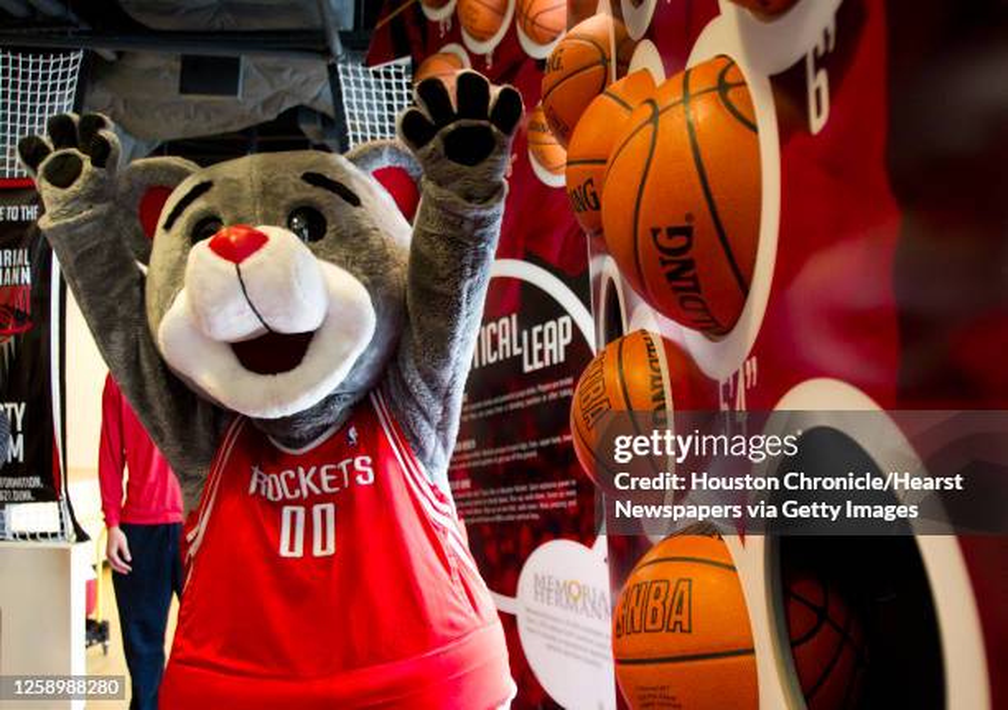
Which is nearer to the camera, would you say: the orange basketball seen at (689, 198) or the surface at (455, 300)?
orange basketball seen at (689, 198)
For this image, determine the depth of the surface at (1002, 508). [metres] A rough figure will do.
1.13
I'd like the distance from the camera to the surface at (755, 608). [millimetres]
1381
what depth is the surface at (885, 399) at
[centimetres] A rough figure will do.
122
